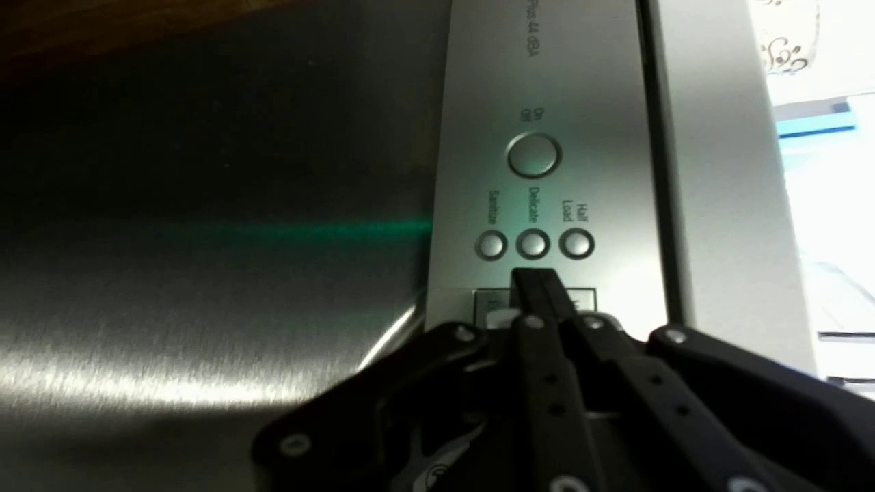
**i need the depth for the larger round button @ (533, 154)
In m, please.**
0.215 meters

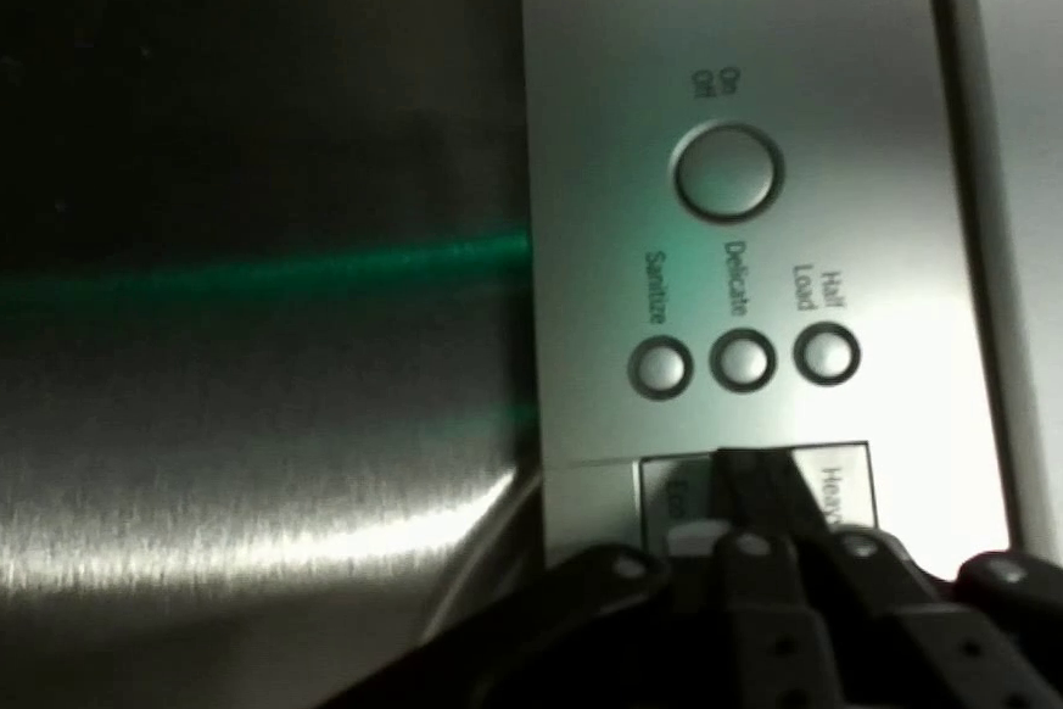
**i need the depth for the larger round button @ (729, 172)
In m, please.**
0.189 meters

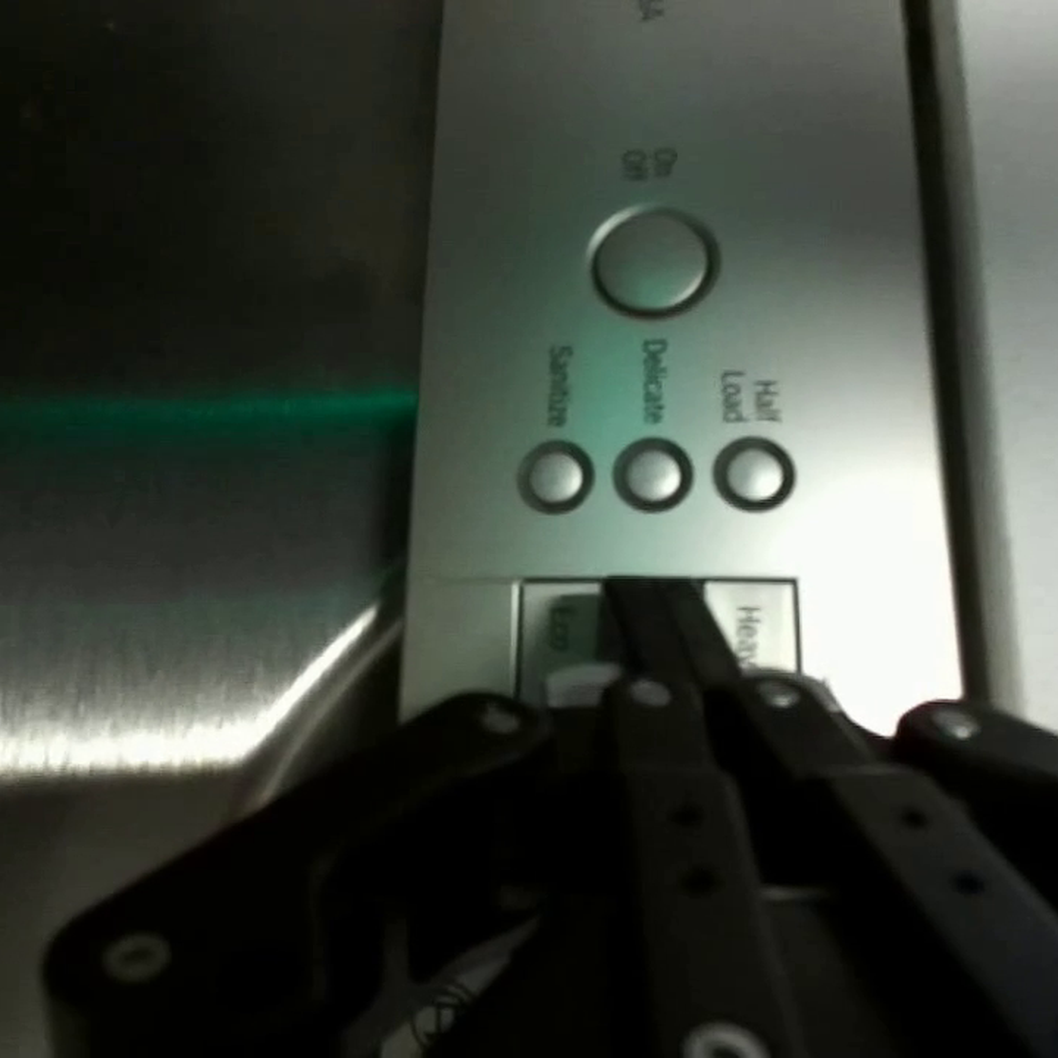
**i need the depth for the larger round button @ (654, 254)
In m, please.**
0.197 meters

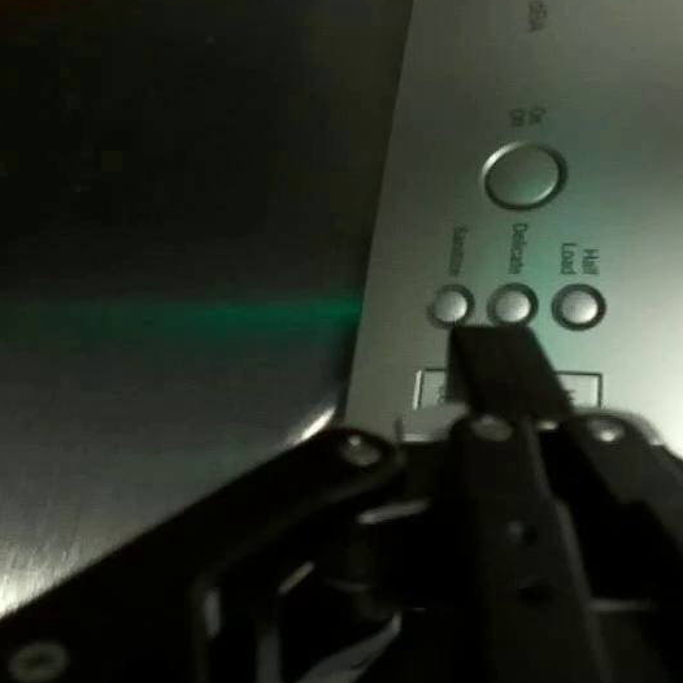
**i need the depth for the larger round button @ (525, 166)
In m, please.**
0.272 meters

